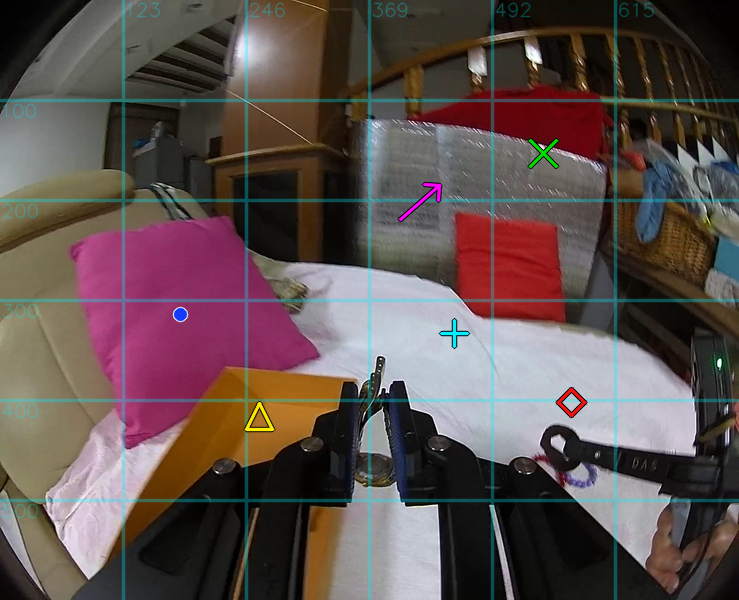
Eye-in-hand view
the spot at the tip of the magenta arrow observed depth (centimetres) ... 92.8
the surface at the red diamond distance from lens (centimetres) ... 39.2
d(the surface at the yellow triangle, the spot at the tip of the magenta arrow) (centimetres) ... 93.2
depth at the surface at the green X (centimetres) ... 77.3
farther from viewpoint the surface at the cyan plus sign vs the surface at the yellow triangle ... surface at the cyan plus sign
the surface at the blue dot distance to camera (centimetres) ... 35.1
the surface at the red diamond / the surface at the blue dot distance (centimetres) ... 65.5
